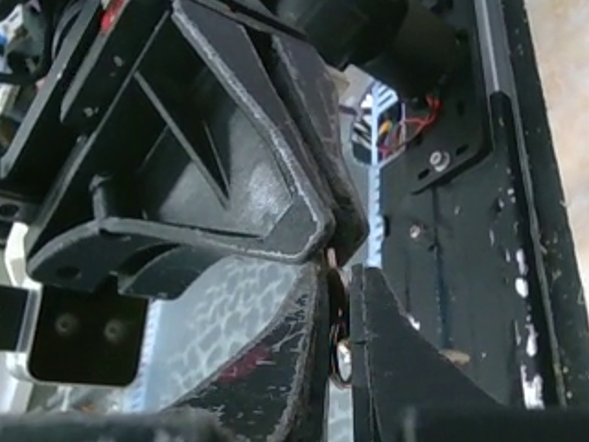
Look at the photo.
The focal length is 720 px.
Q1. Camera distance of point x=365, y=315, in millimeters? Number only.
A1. 111

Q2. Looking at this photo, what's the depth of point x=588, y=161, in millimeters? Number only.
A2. 380

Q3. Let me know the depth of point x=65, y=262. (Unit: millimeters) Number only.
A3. 220

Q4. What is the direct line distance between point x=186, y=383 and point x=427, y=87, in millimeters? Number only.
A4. 347

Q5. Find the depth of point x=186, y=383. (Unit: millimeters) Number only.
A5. 666

